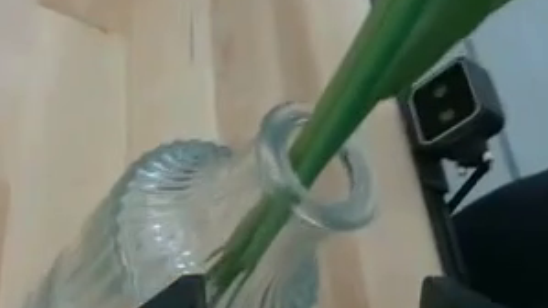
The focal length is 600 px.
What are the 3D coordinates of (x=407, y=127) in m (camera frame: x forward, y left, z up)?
(0.380, -0.084, 0.016)

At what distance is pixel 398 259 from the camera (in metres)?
0.321

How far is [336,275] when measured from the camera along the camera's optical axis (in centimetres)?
28.6

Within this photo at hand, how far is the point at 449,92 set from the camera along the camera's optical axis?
36.6cm

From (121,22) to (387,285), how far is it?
0.187m

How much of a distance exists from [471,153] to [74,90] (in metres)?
0.231

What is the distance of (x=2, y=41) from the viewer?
0.801 feet

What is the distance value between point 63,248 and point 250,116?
0.127 m

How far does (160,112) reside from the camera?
0.274 metres

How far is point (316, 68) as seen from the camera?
1.199ft

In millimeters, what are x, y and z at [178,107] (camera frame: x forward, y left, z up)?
(284, 45, 22)

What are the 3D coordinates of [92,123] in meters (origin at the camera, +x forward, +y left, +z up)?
(0.249, 0.076, 0.012)

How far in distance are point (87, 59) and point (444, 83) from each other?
21.6 centimetres

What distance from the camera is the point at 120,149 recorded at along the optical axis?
251mm

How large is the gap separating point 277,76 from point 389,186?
0.297 ft

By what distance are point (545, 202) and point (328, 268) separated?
509mm

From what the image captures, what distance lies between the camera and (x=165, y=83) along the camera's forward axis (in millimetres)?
287

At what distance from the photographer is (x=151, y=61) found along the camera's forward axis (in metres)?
0.288
